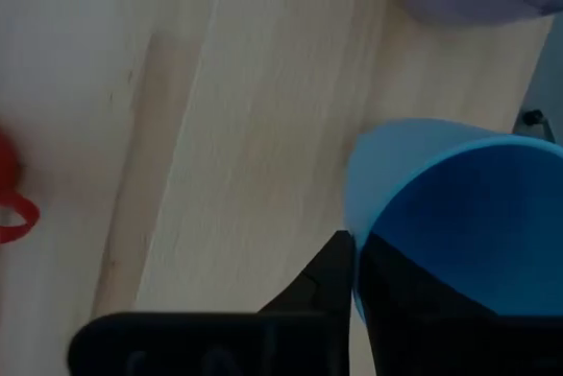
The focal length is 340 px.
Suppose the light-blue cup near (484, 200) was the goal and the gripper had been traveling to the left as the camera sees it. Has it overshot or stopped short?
overshot
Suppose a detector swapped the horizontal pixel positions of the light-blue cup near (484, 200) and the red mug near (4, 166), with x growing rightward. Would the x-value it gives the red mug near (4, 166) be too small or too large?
too large
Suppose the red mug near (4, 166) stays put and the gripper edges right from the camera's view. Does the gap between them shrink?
no
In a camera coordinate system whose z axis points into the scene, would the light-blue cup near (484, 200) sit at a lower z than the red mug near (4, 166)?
yes
